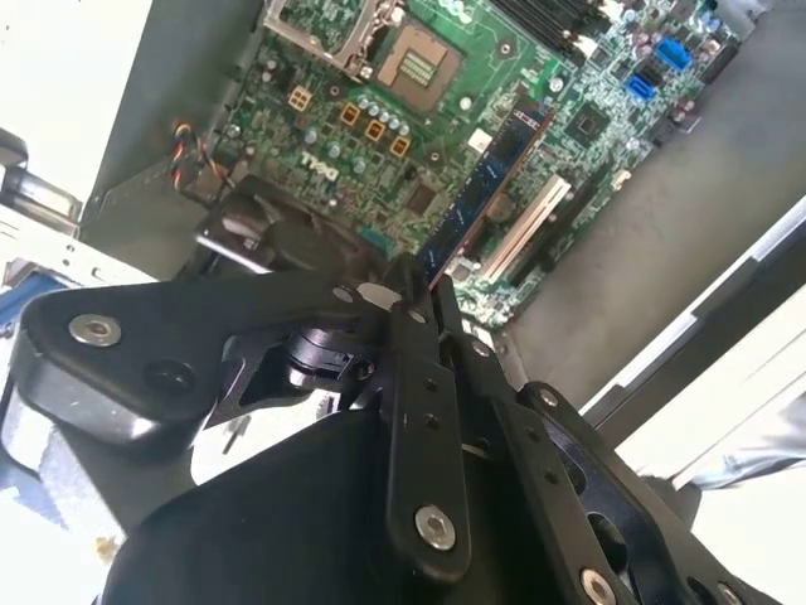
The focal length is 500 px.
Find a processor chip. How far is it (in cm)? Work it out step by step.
Pixel: (418, 69)
Endpoints: (399, 99), (436, 38)
Size in the image = √((436 - 399)² + (99 - 38)²) = 71 px
Actual size ≈ 4.1 cm
Depth = focal length × actual size / size in the image = 500 × 4.1 / 71 = 28.9 cm
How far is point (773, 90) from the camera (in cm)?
26.2
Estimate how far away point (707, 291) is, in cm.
21.1
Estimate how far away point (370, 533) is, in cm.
6.5
